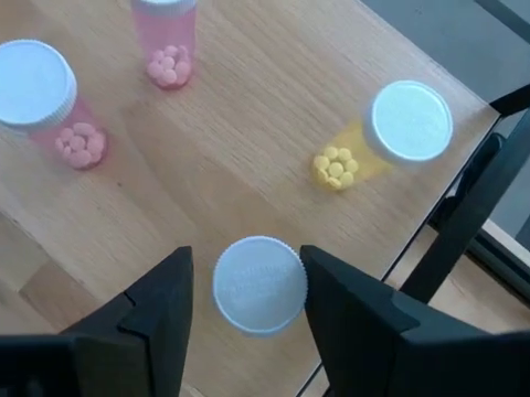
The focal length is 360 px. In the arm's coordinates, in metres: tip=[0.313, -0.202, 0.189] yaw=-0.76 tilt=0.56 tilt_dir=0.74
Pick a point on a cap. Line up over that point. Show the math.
Cap: at (258, 274)
Where the gripper would land: (252, 259)
Error right in the picture ≈ 0.000 m
Error up in the picture ≈ -0.004 m
Picture right, in the arm's axes = (cos(yaw), sin(yaw)) = (cos(-0.76), sin(-0.76)) = (0.725, -0.689)
Picture up, in the arm's axes = (-sin(yaw), cos(yaw)) = (0.689, 0.725)
Move = error right × picture right + error up × picture up = 0.000 × (0.725, -0.689) + (-0.004) × (0.689, 0.725) = (-0.003, -0.003) m
New position = tip + move = (0.313, -0.202) + (-0.003, -0.003) = (0.310, -0.205) m
Distance to move = √((-0.003)² + (-0.003)²) = 0.004 m
Lined up before the move (within 0.02 m)? 0.004 < 0.02, so yes
